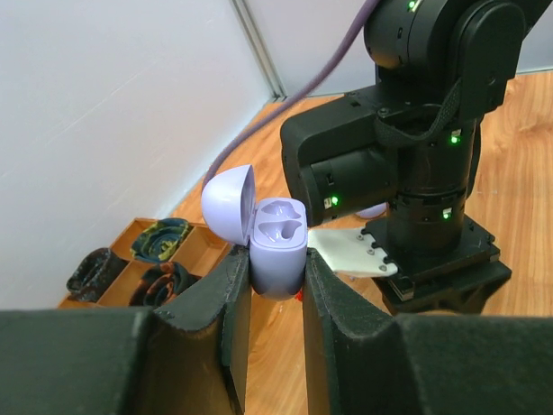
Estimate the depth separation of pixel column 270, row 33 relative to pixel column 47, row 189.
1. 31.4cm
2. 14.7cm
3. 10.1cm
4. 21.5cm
1
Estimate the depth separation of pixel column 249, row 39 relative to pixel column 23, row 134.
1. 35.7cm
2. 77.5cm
1
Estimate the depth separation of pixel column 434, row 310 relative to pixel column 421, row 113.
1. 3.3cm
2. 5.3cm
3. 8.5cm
3
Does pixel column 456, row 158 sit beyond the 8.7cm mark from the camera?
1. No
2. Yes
2
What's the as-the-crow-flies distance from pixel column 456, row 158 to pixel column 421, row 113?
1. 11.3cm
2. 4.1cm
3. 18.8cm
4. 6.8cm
2
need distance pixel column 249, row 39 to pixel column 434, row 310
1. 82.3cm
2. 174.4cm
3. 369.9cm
1
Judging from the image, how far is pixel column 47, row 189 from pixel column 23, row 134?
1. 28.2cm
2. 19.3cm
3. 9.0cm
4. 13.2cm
3
